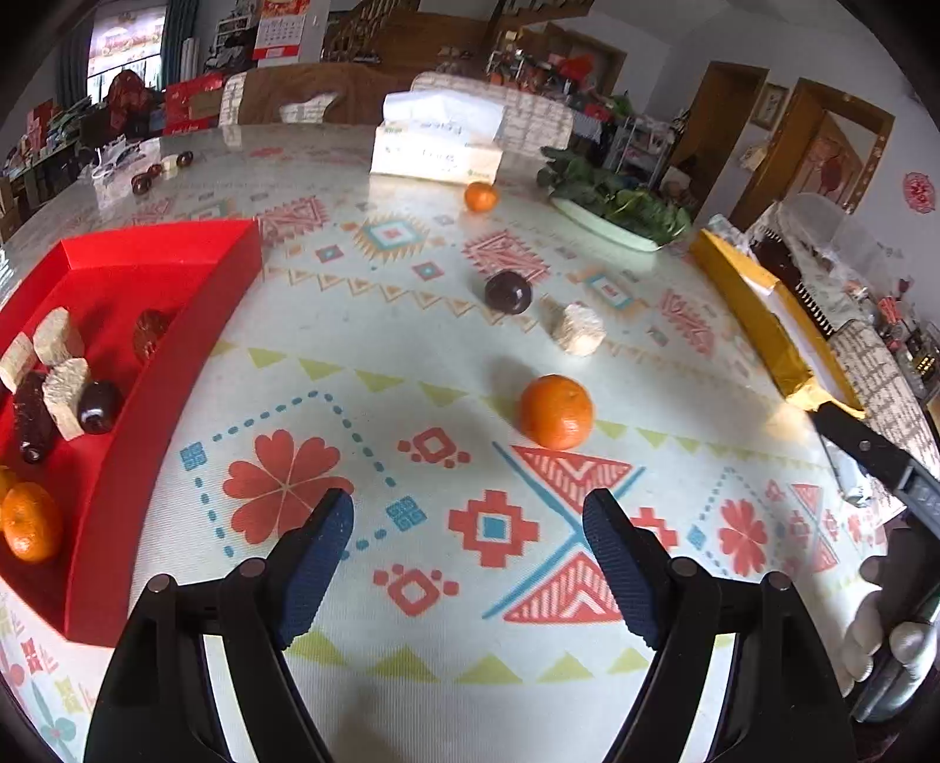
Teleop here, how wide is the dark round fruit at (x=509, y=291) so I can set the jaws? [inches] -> 1.2 inches
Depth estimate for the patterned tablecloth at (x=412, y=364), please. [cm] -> 18.0 centimetres
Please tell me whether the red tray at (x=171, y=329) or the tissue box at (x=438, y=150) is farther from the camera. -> the tissue box
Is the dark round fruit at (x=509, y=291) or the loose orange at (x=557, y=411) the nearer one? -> the loose orange
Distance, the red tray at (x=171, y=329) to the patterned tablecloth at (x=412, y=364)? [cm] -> 11.9 centimetres
